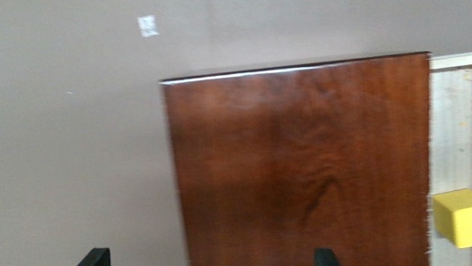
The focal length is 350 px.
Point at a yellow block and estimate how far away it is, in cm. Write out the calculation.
Position in the image: (466, 216)
Opposite edges: (461, 189), (471, 246)
Apparent span = √((471 - 461)² + (246 - 189)²) = 58 px
Real span ≈ 6.7 cm
Depth = focal length · real span / apparent span = 350 · 6.7 / 58 = 40.4 cm
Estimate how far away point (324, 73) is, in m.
0.323
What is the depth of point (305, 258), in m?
0.360
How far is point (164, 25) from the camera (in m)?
0.515
